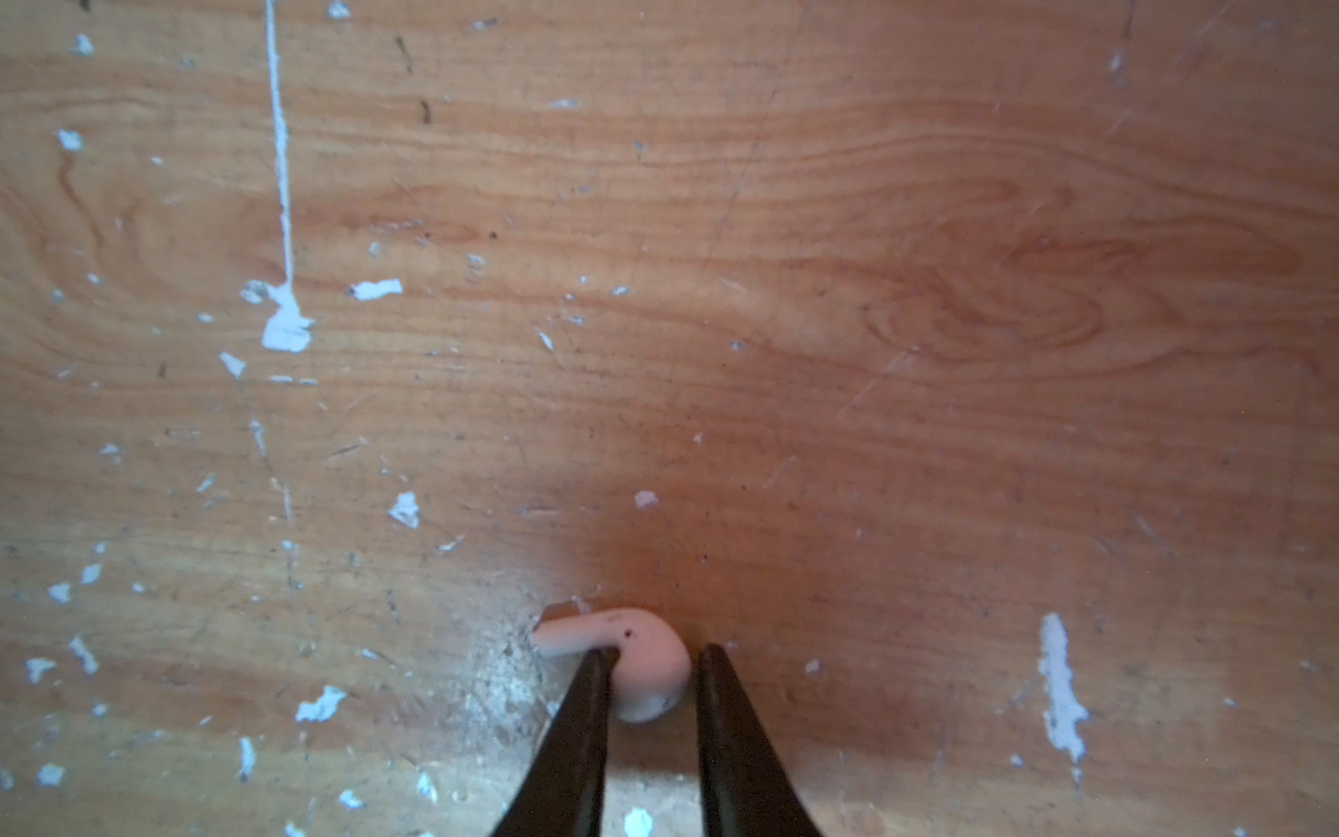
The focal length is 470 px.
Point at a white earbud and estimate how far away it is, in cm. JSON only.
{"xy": [653, 667], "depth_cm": 9.3}
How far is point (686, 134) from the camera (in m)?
0.095
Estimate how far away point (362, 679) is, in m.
0.101
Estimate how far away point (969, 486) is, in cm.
9.6
